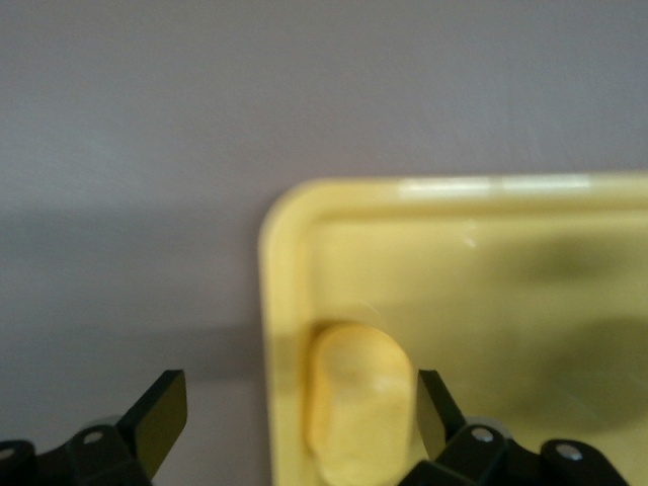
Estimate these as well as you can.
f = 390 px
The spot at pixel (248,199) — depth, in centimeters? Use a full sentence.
From where the picture was taken, the spot at pixel (248,199) is about 22.7 cm away.
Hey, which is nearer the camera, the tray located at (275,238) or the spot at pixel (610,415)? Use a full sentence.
Out of the tray located at (275,238) and the spot at pixel (610,415), closest to the camera is the tray located at (275,238).
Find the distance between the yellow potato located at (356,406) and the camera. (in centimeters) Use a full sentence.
Along the camera's viewing axis, the yellow potato located at (356,406) is 21.7 cm out.
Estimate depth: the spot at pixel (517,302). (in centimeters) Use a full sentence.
The spot at pixel (517,302) is at a depth of 24.2 cm.
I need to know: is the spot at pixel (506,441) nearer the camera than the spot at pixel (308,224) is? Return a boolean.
True
